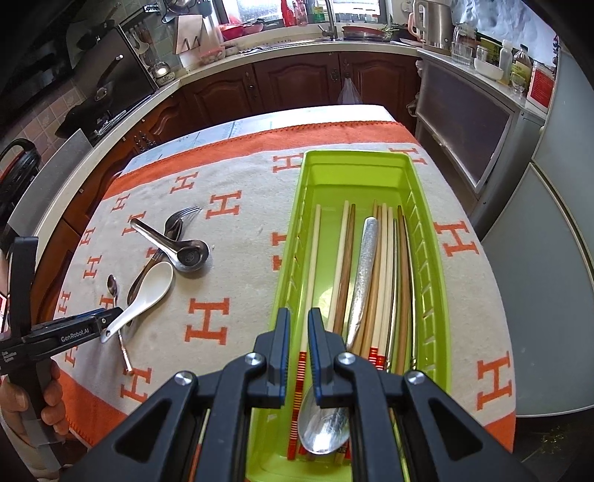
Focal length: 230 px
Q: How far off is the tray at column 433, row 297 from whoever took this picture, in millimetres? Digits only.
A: 144
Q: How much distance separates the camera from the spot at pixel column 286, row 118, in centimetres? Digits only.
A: 40.0
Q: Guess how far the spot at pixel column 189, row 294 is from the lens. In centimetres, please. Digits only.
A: 21.3
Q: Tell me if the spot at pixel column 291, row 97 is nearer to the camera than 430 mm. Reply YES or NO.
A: NO
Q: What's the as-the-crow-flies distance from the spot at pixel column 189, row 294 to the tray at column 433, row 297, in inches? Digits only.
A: 8.8
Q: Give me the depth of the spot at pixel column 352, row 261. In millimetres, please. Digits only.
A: 203
